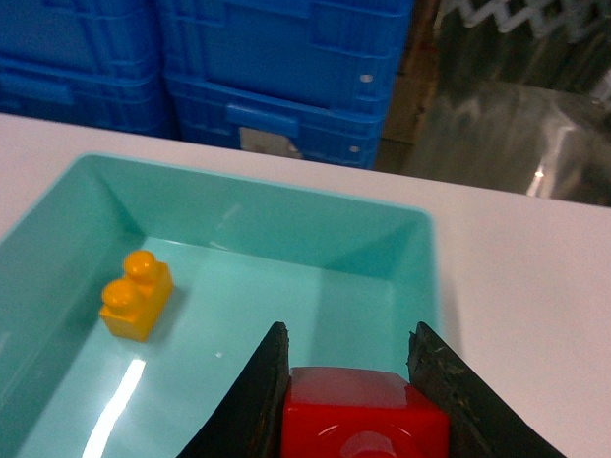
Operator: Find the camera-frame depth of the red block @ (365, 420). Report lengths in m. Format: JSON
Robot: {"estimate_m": 0.07}
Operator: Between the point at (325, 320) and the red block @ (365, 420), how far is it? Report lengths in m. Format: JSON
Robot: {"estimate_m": 0.30}
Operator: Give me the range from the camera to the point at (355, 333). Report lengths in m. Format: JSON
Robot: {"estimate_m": 0.36}
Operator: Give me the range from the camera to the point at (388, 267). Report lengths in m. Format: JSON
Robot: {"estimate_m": 0.39}
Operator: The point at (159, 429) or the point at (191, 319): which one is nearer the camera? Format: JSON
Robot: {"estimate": "point at (159, 429)"}
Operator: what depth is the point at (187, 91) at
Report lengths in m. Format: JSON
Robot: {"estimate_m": 0.58}
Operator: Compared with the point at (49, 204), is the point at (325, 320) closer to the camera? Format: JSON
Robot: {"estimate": false}
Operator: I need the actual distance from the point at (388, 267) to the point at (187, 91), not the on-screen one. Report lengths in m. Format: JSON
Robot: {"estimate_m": 0.39}
